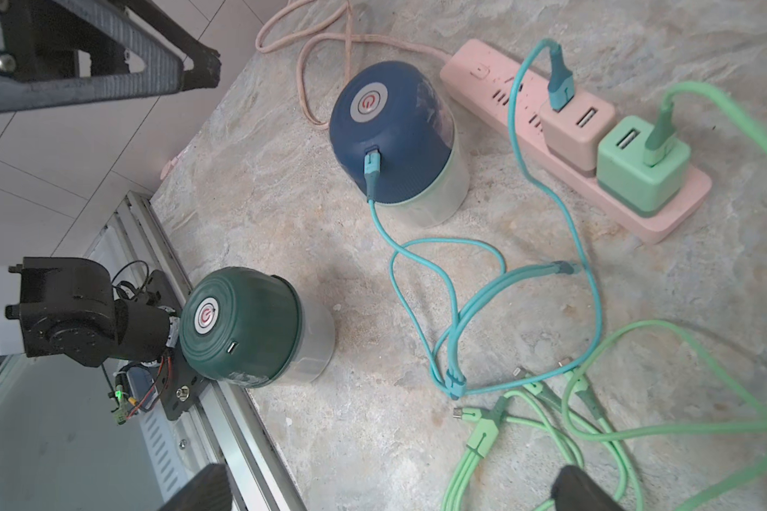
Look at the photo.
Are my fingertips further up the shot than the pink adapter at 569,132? No.
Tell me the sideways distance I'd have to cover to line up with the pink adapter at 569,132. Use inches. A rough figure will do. Lining my fingers up with the pink adapter at 569,132 takes a sideways move of 4 in right.
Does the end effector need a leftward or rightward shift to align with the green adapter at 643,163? For alignment with the green adapter at 643,163, the direction of travel is right.
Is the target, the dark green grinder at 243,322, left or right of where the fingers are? For alignment with the dark green grinder at 243,322, the direction of travel is left.
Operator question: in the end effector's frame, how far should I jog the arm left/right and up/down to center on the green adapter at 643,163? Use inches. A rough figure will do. To center the green adapter at 643,163 on the tool axis, the gripper moves 5 in right and 2 in up.
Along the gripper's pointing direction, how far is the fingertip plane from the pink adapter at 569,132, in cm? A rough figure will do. The axial distance from the jaws to the pink adapter at 569,132 is 17 cm.
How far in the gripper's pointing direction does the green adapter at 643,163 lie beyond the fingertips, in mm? Depth-wise, along the approach, the green adapter at 643,163 lies in front of the fingers by 143 mm.
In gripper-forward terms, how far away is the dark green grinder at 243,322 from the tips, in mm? Counting only the direction the gripper points, the dark green grinder at 243,322 is ahead of the jaw tips by 160 mm.
